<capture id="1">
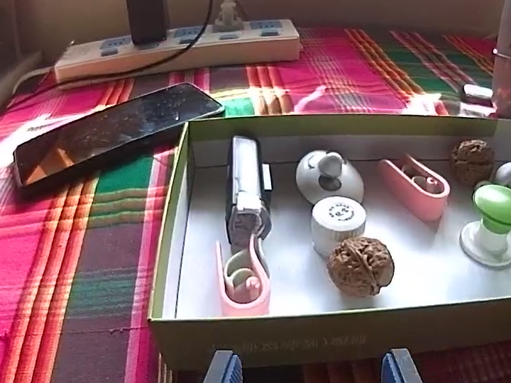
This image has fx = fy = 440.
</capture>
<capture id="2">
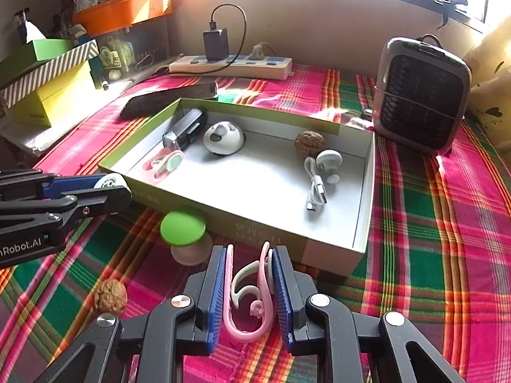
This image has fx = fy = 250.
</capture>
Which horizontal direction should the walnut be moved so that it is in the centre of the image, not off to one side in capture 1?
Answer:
left
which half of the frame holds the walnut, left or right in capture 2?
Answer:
left
